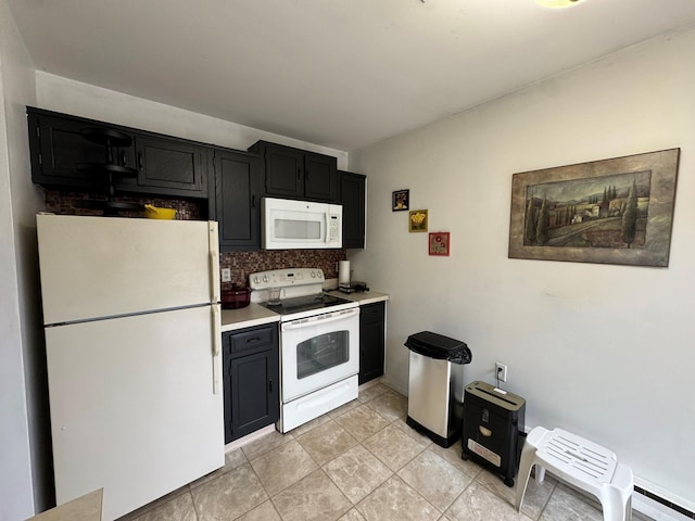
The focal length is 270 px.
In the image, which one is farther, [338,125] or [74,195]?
[338,125]

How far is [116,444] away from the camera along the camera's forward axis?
4.56 feet

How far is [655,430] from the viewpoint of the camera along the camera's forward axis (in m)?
1.39

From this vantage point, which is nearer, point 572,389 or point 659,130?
point 659,130

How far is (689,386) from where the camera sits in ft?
4.27

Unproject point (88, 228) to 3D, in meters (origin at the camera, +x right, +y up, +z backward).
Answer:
(-1.24, 0.15, -1.28)

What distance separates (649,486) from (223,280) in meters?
3.00

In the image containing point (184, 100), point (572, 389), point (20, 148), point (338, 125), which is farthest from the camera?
point (338, 125)

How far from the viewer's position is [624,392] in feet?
4.82

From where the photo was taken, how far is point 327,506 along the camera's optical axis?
1524 mm

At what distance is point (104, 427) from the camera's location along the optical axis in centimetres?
136

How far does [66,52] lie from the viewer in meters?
1.47

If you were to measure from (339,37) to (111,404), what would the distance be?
220 cm

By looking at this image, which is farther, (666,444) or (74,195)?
(74,195)

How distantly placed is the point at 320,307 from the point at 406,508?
1376 mm

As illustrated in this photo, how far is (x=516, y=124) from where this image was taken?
1.82 metres

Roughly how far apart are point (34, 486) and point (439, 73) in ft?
9.80

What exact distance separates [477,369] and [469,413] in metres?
0.36

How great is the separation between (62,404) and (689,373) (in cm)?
303

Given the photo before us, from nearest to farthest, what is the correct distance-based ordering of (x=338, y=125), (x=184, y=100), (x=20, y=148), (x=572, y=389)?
(x=20, y=148) → (x=572, y=389) → (x=184, y=100) → (x=338, y=125)

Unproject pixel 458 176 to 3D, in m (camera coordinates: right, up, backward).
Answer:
(0.89, 0.68, -2.14)

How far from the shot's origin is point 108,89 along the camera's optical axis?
1.83 meters

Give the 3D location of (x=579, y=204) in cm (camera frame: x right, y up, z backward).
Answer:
(136, 33, -157)
